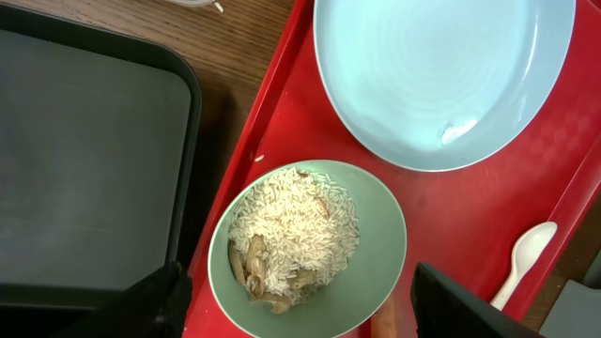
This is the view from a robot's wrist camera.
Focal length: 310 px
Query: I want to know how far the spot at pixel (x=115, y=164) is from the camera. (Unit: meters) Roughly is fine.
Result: about 0.19 m
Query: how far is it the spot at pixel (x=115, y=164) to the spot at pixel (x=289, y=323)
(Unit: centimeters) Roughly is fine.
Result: about 15 cm
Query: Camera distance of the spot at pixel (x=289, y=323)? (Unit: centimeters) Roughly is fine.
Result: about 20 cm
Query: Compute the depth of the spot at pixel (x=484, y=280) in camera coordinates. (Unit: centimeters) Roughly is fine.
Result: about 28 cm
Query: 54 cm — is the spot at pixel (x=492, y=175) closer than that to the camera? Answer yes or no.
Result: yes
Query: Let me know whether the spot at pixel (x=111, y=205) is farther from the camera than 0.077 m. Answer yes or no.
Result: yes
